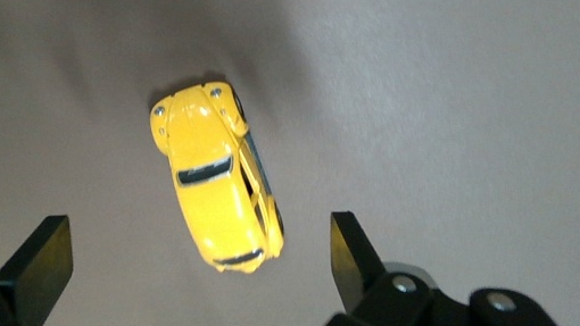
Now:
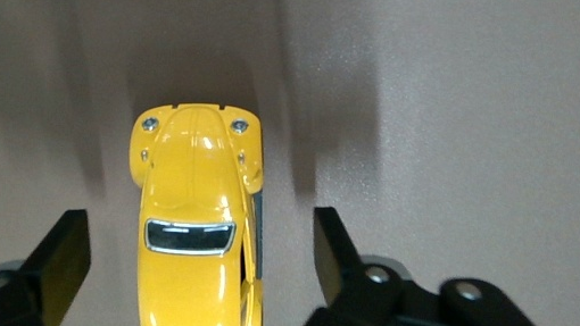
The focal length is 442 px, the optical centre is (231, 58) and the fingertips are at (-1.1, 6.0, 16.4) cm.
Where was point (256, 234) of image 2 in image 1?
[256, 164]
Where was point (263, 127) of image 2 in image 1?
[233, 89]
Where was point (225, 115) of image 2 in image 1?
[206, 89]
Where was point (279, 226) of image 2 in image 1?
[267, 153]
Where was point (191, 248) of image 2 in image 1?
[207, 177]
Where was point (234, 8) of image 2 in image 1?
[192, 18]
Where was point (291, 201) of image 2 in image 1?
[268, 134]
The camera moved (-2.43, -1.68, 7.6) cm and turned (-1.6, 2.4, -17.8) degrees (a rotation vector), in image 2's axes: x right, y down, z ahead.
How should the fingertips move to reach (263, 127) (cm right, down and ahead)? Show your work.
Match in image 1: (233, 89)
Lens distortion: small
Without the rotation = (233, 89) rotated by (1.6, -2.4, 17.8) degrees = (207, 73)
Parallax in x = 207 − 263 = -56 px
Pixels from centre = 207 − 231 = -24 px
Depth = (focal length × move right − pixels from centre × move ahead) ÷ parallax = (442 × (-2.43) − (-24) × 7.6) ÷ (-56) = (-1074.06 − (-182.4)) ÷ (-56) = -891.66 ÷ (-56) = 15.9 cm
Right of the camera = (x − centre x) × depth ÷ focal length = (263 − 231) × 15.9 ÷ 442 = 1.2 cm
Down from the camera = (y − centre y) × depth ÷ focal length = (127 − 58) × 15.9 ÷ 442 = 2.5 cm
From the fingertips = (right, down, depth) − fingertips = (1.2, 2.5, 15.9) − (-1.1, 6.0, 16.4) = (2.3, -3.5, -0.5) cm
Would closing now pinch that exact spot? no
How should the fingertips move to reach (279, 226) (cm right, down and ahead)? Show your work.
Match in image 1: (267, 153)
Lens distortion: small
Without the rotation = (267, 153) rotated by (1.6, -2.4, 17.8) degrees = (220, 144)
Parallax in y = 144 − 226 = -82 px
Pixels from centre = 144 − 58 = 86 px
Depth = (focal length × move down − pixels from centre × move ahead) ÷ parallax = (442 × (-1.68) − 86 × 7.6) ÷ (-82) = (-742.56 − 653.6) ÷ (-82) = -1396.16 ÷ (-82) = 17.0 cm
Right of the camera = (x − centre x) × depth ÷ focal length = (279 − 231) × 17.0 ÷ 442 = 1.8 cm
Down from the camera = (y − centre y) × depth ÷ focal length = (226 − 58) × 17.0 ÷ 442 = 6.5 cm
From the fingertips = (right, down, depth) − fingertips = (1.8, 6.5, 17.0) − (-1.1, 6.0, 16.4) = (2.9, 0.5, 0.6) cm
Would closing now pinch that exact spot? maybe
